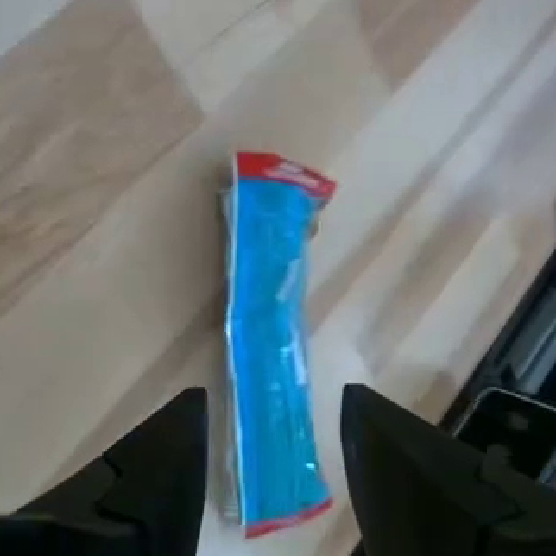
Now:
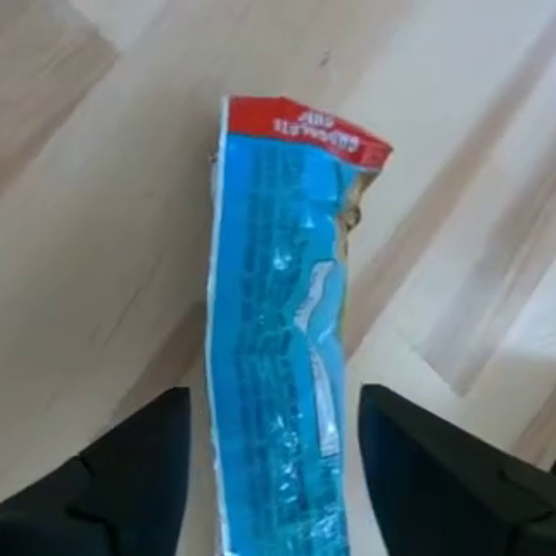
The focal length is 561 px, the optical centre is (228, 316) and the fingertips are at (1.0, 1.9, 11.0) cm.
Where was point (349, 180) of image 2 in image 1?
[312, 206]
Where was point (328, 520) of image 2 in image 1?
[302, 428]
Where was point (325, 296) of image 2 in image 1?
[298, 279]
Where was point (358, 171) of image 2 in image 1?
[317, 200]
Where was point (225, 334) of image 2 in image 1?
[240, 302]
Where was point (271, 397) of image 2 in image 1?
[266, 347]
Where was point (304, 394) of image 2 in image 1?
[285, 344]
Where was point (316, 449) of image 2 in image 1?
[294, 382]
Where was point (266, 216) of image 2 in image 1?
[265, 229]
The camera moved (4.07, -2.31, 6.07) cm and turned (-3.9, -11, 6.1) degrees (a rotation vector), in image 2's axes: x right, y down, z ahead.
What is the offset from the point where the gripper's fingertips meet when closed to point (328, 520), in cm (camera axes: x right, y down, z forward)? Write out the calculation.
In image 1: (302, 428)
Lens distortion: small
Without the rotation = (302, 428) rotated by (3.9, 11, -6.1) degrees = (424, 378)
Parallax in y = 378 − 520 = -142 px
Pixels from centre = 378 − 316 = 62 px
Depth = (focal length × move down − pixels from centre × move ahead) / parallax = (561 × (-2.31) − 62 × 6.07) / (-142) = (-1295.91 − 376.34) / (-142) = -1672.25 / (-142) = 11.8 cm
Right of the camera = (x − centre x) × depth / focal length = (328 − 228) × 11.8 / 561 = 2.1 cm
Down from the camera = (y − centre y) × depth / focal length = (520 − 316) × 11.8 / 561 = 4.3 cm
Offset = (right, down, depth) − fingertips = (2.1, 4.3, 11.8) − (1.0, 1.9, 11.0) = (1.1, 2.4, 0.8) cm
Between the fingers? no
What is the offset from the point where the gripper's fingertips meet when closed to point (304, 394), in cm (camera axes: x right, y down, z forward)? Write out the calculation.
In image 1: (285, 344)
Lens distortion: small
Without the rotation = (285, 344) rotated by (3.9, 11, -6.1) degrees = (398, 294)
Parallax in y = 294 − 394 = -100 px
Pixels from centre = 294 − 316 = -22 px
Depth = (focal length × move down − pixels from centre × move ahead) / parallax = (561 × (-2.31) − (-22) × 6.07) / (-100) = (-1295.91 − (-133.54)) / (-100) = -1162.37 / (-100) = 11.6 cm
Right of the camera = (x − centre x) × depth / focal length = (304 − 228) × 11.6 / 561 = 1.6 cm
Down from the camera = (y − centre y) × depth / focal length = (394 − 316) × 11.6 / 561 = 1.6 cm
Offset = (right, down, depth) − fingertips = (1.6, 1.6, 11.6) − (1.0, 1.9, 11.0) = (0.6, -0.3, 0.6) cm
Between the fingers? maybe
